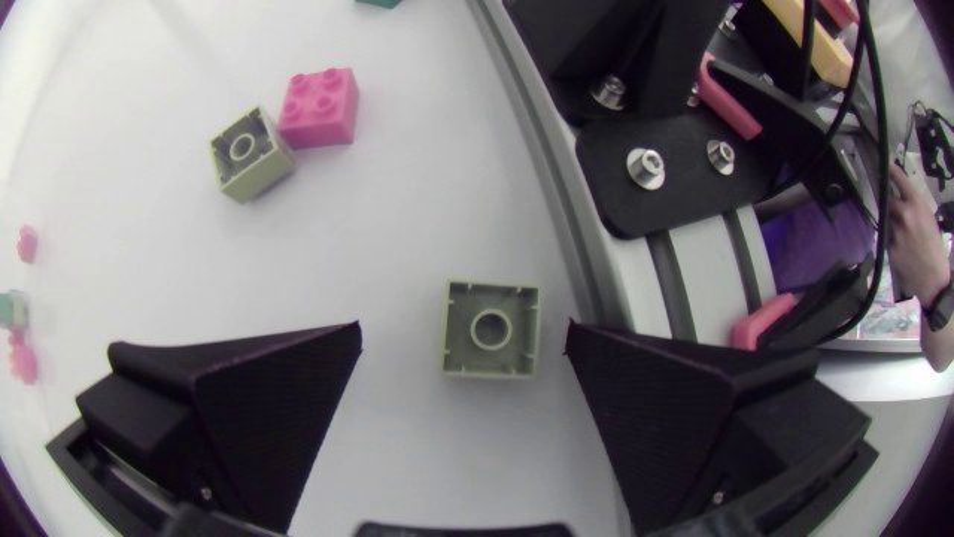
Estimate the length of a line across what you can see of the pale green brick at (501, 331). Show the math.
True size ≈ 3.2 cm
Edge pixels: (443, 327), (539, 334)
Apparent size = √((539 − 443)² + (334 − 327)²) = 96 px
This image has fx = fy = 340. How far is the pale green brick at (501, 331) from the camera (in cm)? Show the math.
Distance = focal length × true size / apparent size = 340 × 3.2 / 96 = 11.3 cm
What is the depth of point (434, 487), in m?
0.11
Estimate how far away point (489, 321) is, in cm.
11.4
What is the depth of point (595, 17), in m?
0.08
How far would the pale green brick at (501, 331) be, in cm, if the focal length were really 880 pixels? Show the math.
Distance = focal length × true size / apparent size = 880 × 3.2 / 96 = 29.3 cm
